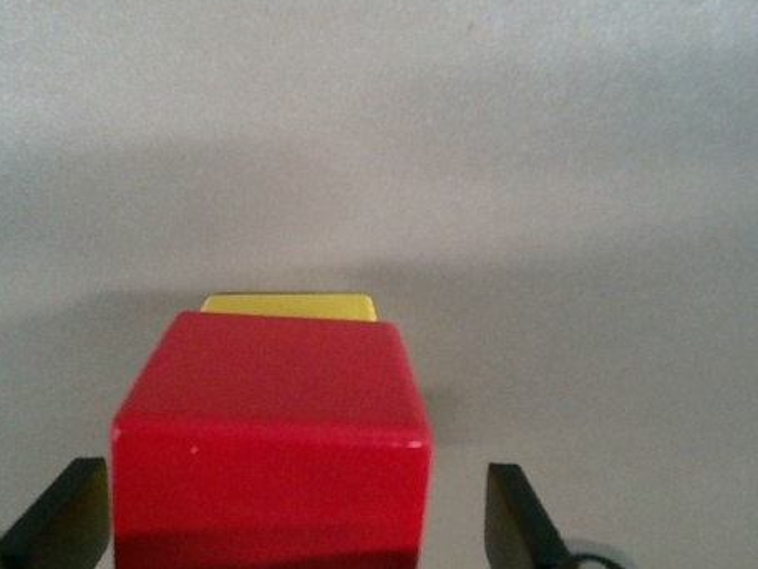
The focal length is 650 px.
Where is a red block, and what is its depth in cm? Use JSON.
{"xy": [272, 435], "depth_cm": 11.0}
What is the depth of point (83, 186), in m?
0.19
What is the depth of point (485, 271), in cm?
20.2
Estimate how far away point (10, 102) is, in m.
0.18
